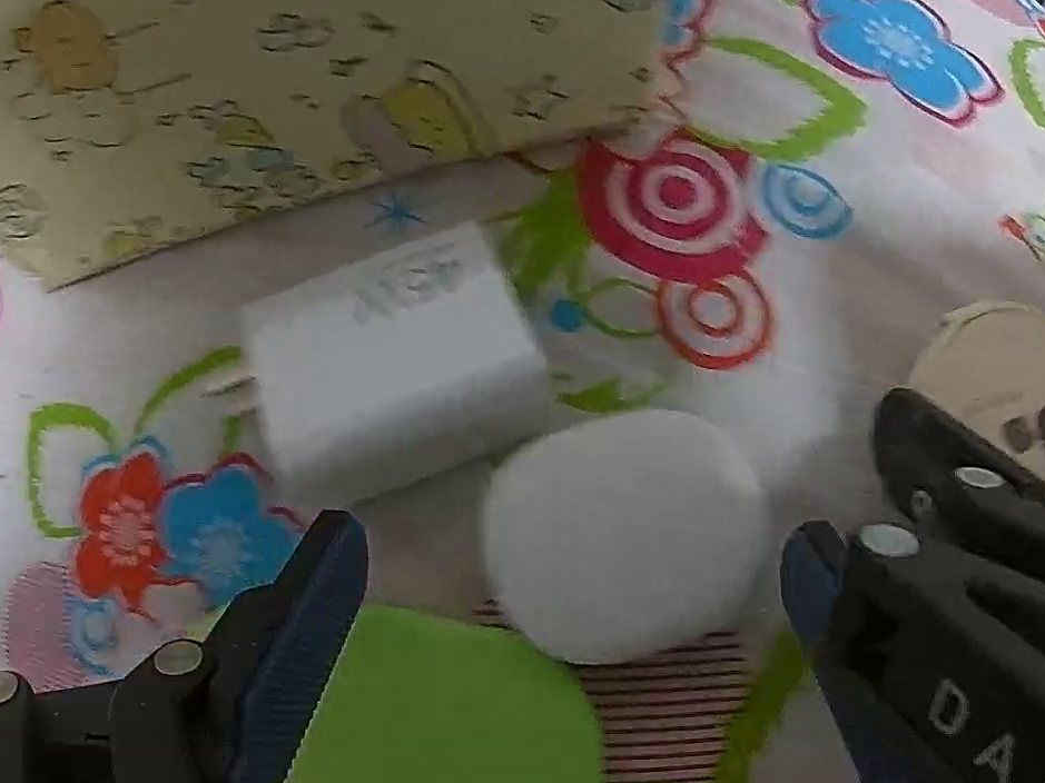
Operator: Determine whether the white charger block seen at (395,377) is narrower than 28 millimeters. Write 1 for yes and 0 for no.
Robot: 0
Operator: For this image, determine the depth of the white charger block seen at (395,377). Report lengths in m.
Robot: ~0.127 meters
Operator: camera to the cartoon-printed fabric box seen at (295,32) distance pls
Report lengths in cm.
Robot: ~12.5 centimeters
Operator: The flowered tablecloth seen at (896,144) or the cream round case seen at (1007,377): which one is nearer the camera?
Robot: the cream round case
